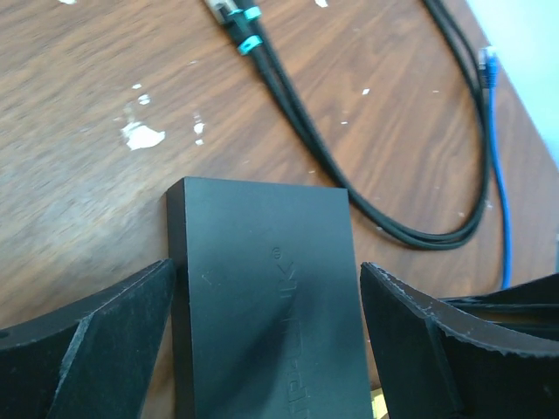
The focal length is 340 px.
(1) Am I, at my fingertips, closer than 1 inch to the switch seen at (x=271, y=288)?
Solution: yes
